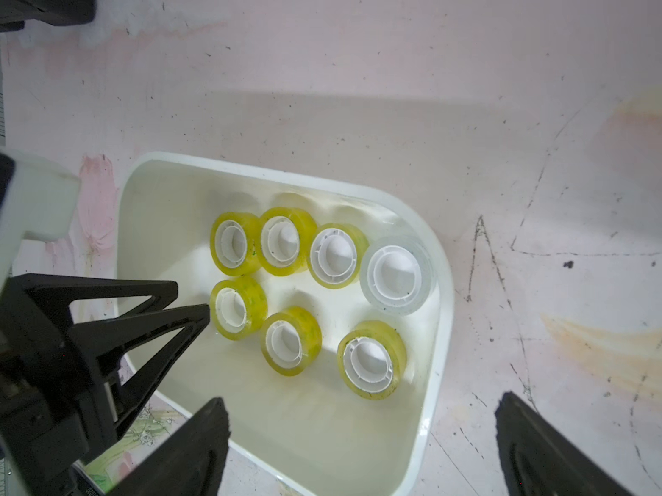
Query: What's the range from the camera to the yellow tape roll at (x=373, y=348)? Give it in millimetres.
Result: 206
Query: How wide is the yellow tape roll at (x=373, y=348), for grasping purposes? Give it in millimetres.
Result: 50
